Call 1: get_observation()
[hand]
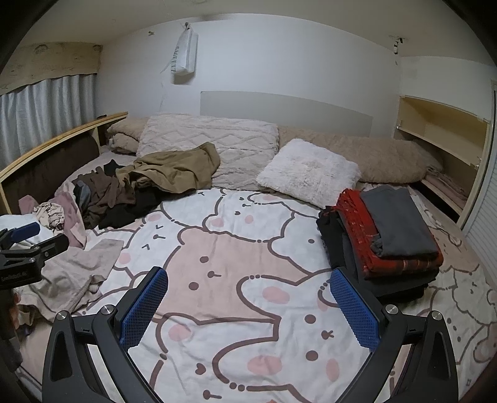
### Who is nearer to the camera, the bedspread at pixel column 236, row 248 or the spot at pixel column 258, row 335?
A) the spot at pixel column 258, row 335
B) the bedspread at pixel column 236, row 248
A

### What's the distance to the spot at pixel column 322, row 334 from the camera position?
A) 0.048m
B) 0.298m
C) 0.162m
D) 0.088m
B

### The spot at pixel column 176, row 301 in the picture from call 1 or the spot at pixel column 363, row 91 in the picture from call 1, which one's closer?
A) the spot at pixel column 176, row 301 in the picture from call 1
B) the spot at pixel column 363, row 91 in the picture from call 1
A

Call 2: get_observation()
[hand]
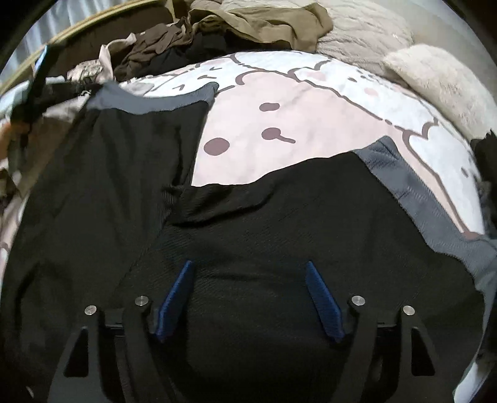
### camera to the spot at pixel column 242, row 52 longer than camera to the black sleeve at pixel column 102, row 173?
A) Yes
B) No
A

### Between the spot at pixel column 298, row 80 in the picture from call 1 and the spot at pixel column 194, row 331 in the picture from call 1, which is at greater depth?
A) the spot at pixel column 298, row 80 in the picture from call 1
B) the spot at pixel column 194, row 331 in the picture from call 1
A

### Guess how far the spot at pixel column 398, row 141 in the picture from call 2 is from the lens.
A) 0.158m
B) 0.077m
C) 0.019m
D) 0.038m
A

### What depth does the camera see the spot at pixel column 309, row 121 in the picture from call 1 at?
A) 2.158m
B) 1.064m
B

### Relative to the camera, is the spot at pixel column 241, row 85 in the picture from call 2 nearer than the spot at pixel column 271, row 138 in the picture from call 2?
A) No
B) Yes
A

